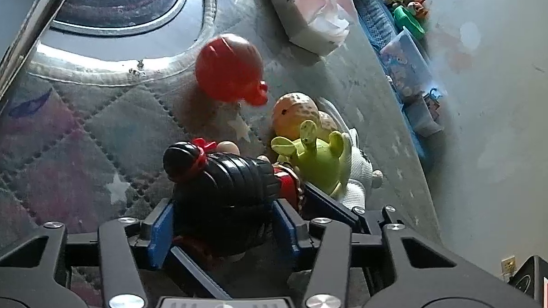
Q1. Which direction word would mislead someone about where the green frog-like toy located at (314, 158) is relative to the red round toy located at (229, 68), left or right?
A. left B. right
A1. A

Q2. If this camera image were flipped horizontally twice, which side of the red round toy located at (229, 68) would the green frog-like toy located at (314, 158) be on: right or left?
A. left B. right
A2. B

